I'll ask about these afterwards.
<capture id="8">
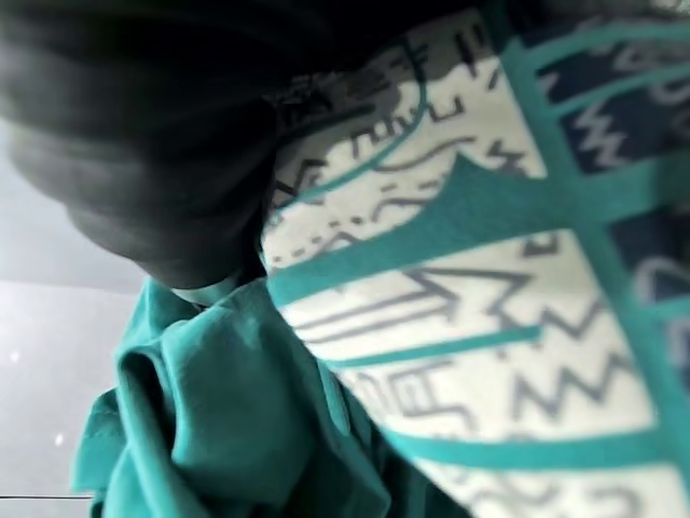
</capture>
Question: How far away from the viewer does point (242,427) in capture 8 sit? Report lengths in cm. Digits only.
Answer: 7.5

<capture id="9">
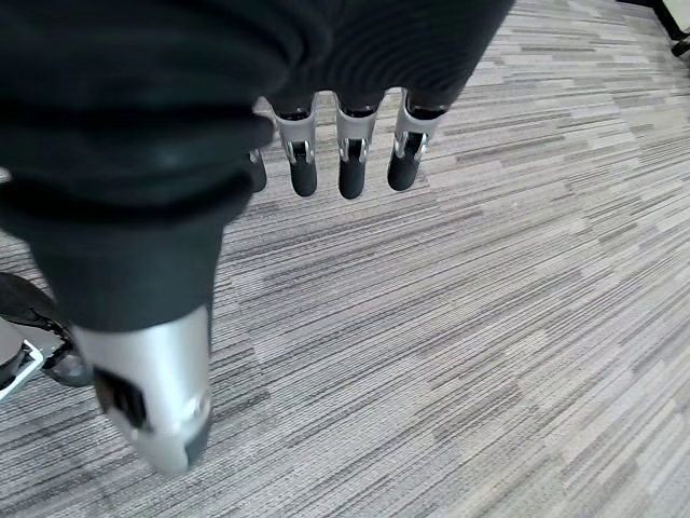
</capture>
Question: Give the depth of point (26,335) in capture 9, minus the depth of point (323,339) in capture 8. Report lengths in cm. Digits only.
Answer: 28.3

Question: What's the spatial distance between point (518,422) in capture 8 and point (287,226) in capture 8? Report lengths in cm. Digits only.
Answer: 5.3

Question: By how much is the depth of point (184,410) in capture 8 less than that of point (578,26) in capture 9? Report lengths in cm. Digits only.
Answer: 104.4

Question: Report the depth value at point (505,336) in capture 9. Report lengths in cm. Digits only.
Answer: 64.1

